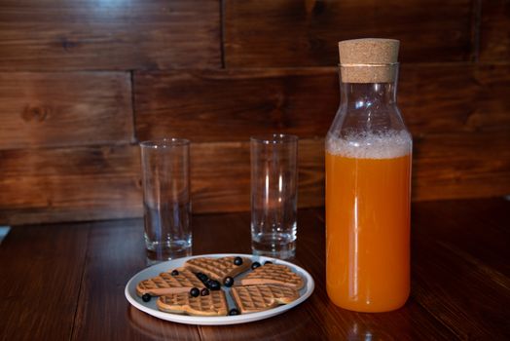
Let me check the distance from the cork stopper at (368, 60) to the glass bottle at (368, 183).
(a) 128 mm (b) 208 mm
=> a
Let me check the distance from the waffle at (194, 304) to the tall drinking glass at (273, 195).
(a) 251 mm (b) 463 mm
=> a
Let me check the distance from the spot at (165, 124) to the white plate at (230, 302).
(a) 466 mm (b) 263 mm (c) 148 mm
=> a
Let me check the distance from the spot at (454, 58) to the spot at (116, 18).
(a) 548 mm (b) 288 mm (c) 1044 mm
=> a
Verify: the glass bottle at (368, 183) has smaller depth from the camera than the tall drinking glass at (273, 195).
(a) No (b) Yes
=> b
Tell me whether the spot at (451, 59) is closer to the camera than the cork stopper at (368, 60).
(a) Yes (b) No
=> b
